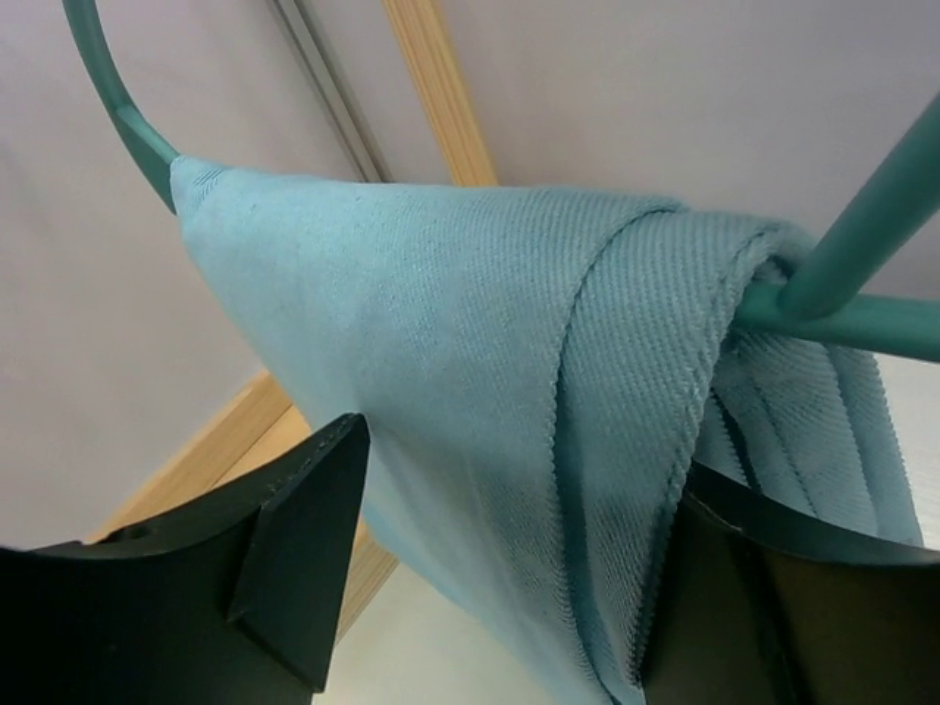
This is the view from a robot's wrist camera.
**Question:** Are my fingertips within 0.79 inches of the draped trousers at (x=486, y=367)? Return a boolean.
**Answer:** false

